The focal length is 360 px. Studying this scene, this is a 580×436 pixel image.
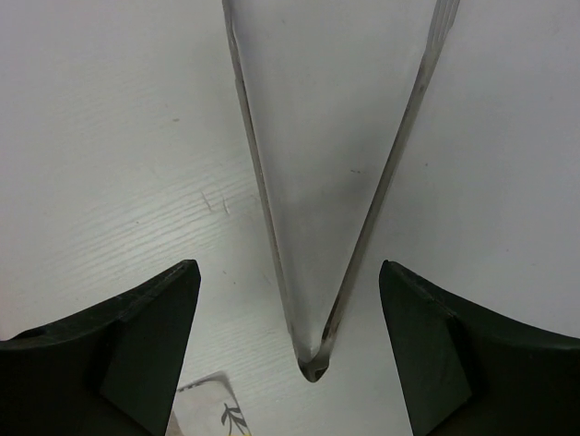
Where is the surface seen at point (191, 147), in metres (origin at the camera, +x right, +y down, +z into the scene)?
(-0.063, -0.045, 0.232)

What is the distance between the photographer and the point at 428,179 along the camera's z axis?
9.42 inches

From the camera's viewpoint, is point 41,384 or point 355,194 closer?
point 41,384

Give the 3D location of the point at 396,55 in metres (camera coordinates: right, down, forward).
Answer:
(0.069, -0.104, 0.232)

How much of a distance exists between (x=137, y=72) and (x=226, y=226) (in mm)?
112

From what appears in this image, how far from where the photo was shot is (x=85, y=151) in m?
0.230

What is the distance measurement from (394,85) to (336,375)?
19.7 centimetres

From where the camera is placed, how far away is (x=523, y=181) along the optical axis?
241mm

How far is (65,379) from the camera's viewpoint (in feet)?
0.205

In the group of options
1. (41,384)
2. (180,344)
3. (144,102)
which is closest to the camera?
(41,384)

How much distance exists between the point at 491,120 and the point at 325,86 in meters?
0.112

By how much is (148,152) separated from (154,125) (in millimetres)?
18

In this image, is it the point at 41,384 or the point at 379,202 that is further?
the point at 379,202

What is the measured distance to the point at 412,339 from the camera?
0.351 ft

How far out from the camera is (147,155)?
232 millimetres

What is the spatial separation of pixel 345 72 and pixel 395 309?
0.536 ft

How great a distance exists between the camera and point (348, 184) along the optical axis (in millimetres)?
238

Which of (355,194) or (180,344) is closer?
(180,344)

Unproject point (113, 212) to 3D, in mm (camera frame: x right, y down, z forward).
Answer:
(-114, -3, 234)

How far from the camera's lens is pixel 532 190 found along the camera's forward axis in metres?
0.242

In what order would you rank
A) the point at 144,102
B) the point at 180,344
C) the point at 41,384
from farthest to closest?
1. the point at 144,102
2. the point at 180,344
3. the point at 41,384

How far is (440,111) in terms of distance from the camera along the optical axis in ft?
0.774

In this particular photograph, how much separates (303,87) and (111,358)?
0.197 m
